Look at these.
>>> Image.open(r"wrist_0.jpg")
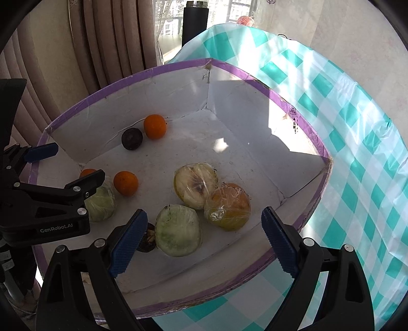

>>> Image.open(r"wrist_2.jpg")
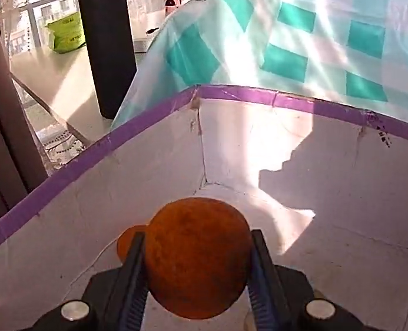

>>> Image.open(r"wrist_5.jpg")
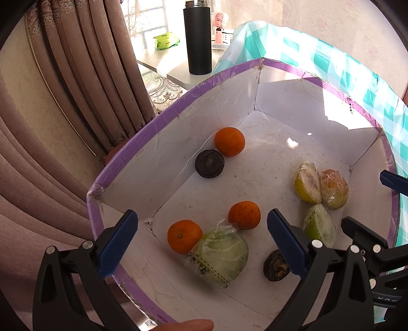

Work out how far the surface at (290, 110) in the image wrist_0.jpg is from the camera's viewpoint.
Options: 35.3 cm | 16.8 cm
16.8 cm
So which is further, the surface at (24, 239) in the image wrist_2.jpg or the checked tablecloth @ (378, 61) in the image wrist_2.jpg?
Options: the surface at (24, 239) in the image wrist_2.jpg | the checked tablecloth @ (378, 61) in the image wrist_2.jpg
the checked tablecloth @ (378, 61) in the image wrist_2.jpg
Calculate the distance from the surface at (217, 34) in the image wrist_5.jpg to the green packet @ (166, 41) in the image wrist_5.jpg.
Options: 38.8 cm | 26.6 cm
26.6 cm
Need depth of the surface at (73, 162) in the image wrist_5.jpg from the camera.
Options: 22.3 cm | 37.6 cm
37.6 cm
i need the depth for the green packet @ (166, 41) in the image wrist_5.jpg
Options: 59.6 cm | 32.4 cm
59.6 cm
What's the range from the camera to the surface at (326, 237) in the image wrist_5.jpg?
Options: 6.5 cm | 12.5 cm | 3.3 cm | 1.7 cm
12.5 cm
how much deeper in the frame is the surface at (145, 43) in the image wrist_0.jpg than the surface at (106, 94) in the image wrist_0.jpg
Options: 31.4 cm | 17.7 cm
31.4 cm
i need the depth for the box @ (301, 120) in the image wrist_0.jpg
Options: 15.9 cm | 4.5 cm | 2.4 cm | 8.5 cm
15.9 cm
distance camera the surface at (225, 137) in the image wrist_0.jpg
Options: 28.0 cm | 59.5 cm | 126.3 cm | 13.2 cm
28.0 cm
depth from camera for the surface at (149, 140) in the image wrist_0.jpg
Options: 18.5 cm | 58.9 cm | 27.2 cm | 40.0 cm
27.2 cm
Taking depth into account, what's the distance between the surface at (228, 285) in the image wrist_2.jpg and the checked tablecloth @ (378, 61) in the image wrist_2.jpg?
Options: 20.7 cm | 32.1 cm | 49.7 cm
49.7 cm
